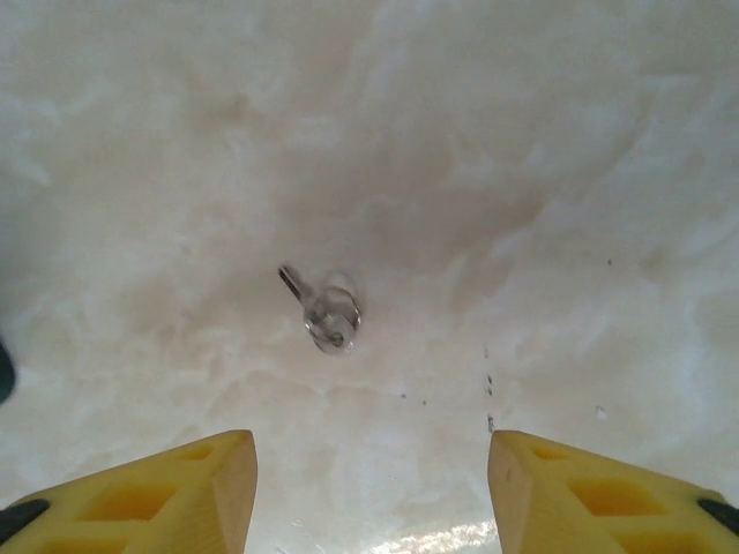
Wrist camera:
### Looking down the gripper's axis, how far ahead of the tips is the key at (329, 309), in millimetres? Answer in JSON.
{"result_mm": 82}

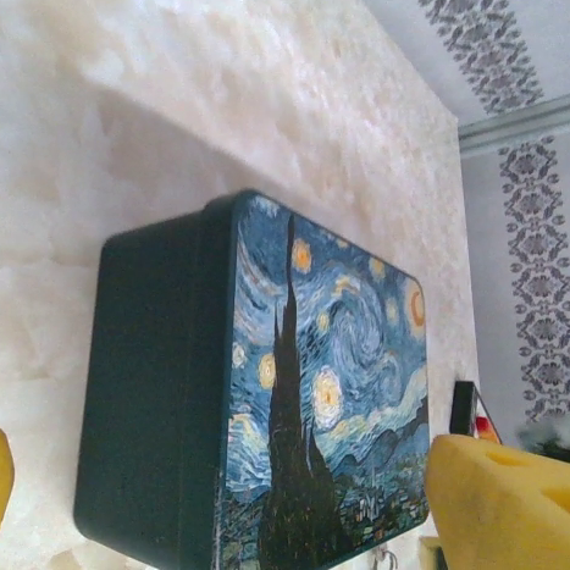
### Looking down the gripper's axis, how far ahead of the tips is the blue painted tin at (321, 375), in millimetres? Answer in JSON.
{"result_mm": 79}

